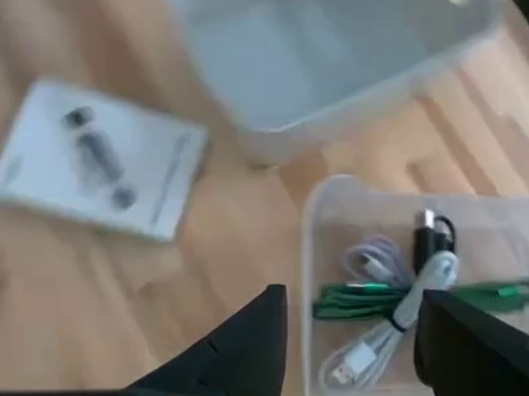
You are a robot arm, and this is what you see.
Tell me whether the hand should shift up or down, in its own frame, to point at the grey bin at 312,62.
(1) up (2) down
(1) up
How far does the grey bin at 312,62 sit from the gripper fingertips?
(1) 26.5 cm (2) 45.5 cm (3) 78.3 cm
(1) 26.5 cm
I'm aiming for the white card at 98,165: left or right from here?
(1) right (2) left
(2) left
